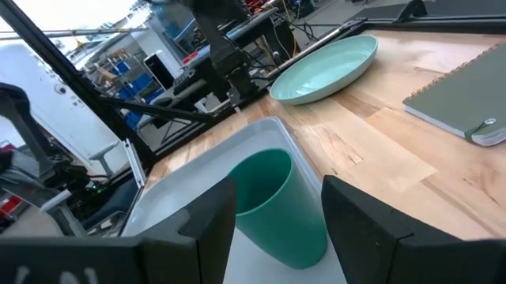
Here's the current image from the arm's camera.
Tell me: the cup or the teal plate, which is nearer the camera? the cup
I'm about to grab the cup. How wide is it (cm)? 7.0 cm
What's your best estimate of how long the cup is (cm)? 12.3 cm
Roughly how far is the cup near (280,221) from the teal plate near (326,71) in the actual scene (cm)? 49.9 cm
